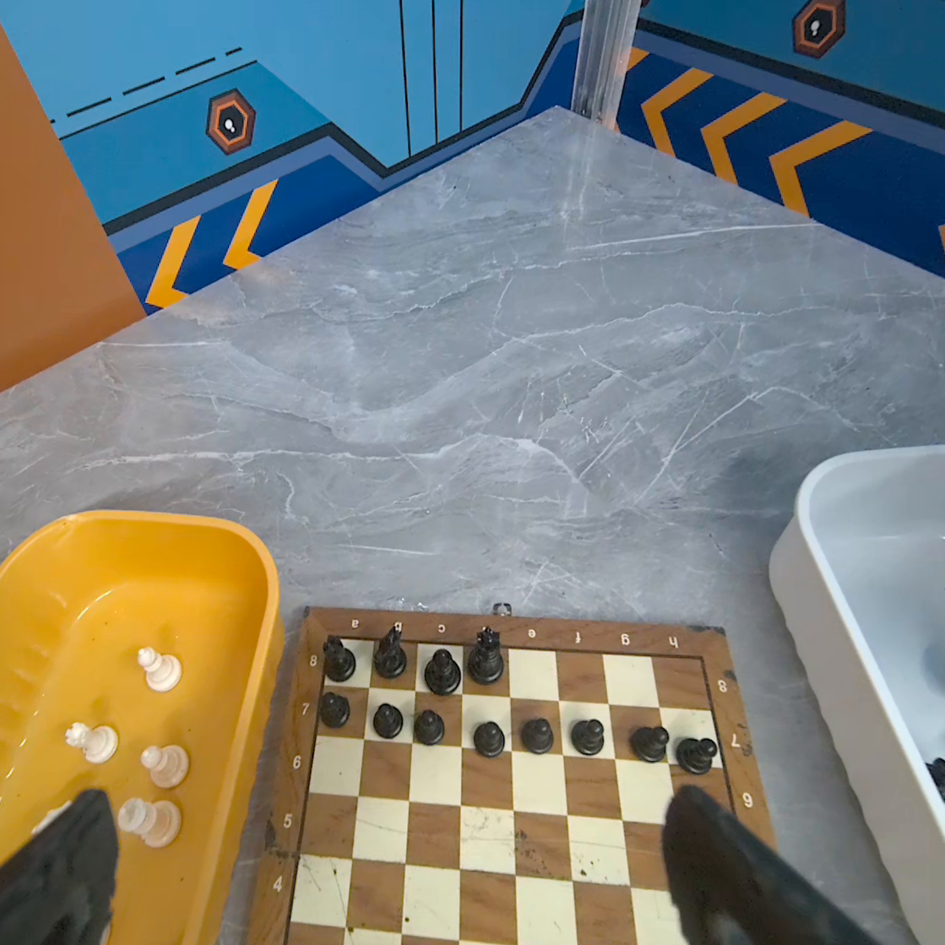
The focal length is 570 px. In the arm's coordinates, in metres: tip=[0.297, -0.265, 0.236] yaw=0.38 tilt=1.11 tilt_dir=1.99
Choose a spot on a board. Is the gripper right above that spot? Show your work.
Board: pixel (459, 881)
Where the gripper would land: (418, 904)
Gap right in the image ≈ 0.019 m
Gap up in the image ≈ 0.008 m
Image right, in the arm's axes = (cos(yaw), sin(yaw)) = (cos(0.38), sin(0.38)) = (0.929, 0.371)
Image up, in the arm's axes = (-sin(yaw), cos(yaw)) = (-0.371, 0.929)
Move = gap right · image right + gap up · image up = 0.019 · (0.929, 0.371) + 0.008 · (-0.371, 0.929) = (0.015, 0.014) m
Goal = tip + move = (0.297, -0.265) + (0.015, 0.014) = (0.312, -0.251) m
Length of the move = √(0.015² + 0.014²) = 0.021 m
Lined up (within 0.02 m)? 0.021 ≥ 0.02, so no
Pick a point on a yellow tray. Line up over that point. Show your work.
Yellow tray: pixel (116, 582)
Where the gripper would land: (418, 904)
Gap right in the image ≈ -0.189 m
Gap up in the image ≈ 0.165 m
Image right, in the arm's axes = (cos(yaw), sin(yaw)) = (cos(0.38), sin(0.38)) = (0.929, 0.371)
Image up, in the arm's axes = (-sin(yaw), cos(yaw)) = (-0.371, 0.929)
Move = gap right · image right + gap up · image up = -0.189 · (0.929, 0.371) + 0.165 · (-0.371, 0.929) = (-0.237, 0.083) m
Goal = tip + move = (0.297, -0.265) + (-0.237, 0.083) = (0.060, -0.182) m
Length of the move = √((-0.237)² + 0.083²) = 0.251 m
Lined up before moving (within 0.02 m)? 0.251 ≥ 0.02, so no
